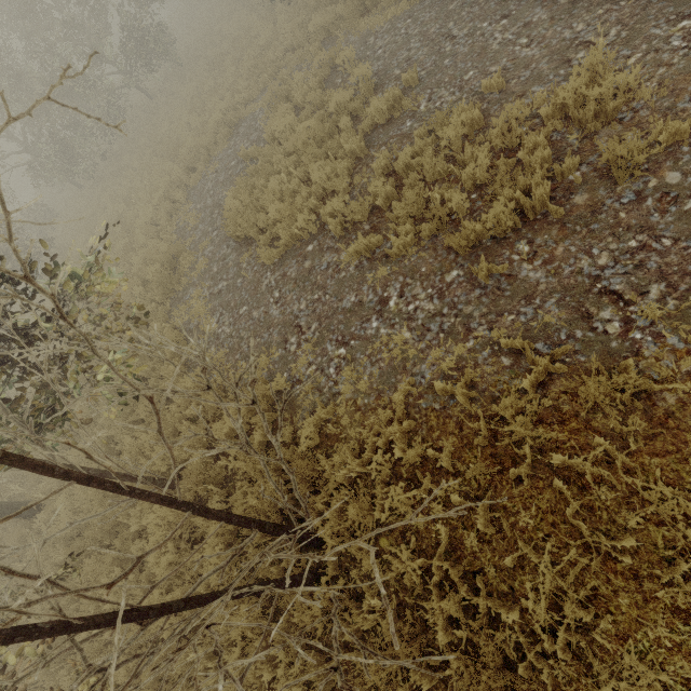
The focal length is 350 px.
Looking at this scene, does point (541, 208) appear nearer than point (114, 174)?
Yes

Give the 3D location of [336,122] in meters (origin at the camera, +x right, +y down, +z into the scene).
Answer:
(-0.25, -6.06, 9.40)

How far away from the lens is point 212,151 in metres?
13.8

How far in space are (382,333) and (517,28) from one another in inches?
276

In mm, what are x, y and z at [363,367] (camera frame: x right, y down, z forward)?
(294, 365, 5703)

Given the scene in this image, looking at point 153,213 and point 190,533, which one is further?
point 153,213

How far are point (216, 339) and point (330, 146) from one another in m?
5.49

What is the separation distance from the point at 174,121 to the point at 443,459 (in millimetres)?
21745

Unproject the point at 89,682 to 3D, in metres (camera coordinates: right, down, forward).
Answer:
(-3.46, 4.56, 4.67)

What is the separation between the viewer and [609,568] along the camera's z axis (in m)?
3.25

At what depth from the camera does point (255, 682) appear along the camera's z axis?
14.3 ft

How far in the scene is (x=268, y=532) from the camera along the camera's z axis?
14.2ft

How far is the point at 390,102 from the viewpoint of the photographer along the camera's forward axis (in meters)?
7.95

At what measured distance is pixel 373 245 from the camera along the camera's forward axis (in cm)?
666

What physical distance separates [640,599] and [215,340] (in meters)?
8.20

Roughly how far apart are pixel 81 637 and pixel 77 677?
5057 millimetres

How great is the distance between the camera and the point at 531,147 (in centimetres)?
542

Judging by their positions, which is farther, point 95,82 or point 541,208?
point 95,82

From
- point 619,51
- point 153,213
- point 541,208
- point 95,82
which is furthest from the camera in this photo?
point 95,82

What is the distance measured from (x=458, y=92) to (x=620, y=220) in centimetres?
478

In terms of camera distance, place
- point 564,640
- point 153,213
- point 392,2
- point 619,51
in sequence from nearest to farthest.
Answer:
point 564,640
point 619,51
point 392,2
point 153,213

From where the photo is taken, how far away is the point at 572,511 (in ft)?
11.3

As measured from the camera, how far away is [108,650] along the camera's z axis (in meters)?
5.61
